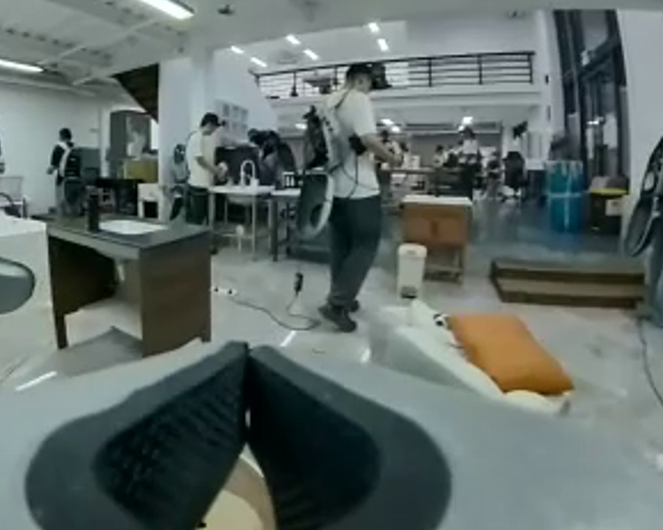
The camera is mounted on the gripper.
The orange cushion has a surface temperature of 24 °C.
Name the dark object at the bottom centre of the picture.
It is a pair of dark gripper fingers with ridged inner surfaces.
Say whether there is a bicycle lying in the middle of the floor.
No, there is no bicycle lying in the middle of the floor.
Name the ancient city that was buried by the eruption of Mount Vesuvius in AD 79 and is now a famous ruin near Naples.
Pompeii
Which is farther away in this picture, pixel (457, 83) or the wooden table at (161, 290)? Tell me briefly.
Pixel (457, 83) is the more distant one.
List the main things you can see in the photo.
There are several people, tables, an orange cushion, a white bin, a wooden cabinet, a low wooden step, a blue container, a railing and dark gripper fingers.
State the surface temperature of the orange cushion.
The orange cushion's surface temperature is 24 °C.
